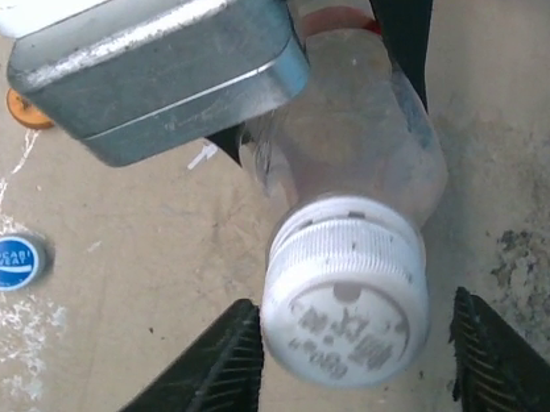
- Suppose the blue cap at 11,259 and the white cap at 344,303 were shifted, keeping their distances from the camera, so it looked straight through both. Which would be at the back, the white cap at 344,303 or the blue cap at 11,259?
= the blue cap
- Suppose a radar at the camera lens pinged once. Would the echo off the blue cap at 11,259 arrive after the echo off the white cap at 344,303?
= yes
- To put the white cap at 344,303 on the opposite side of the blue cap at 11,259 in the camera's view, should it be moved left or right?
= left
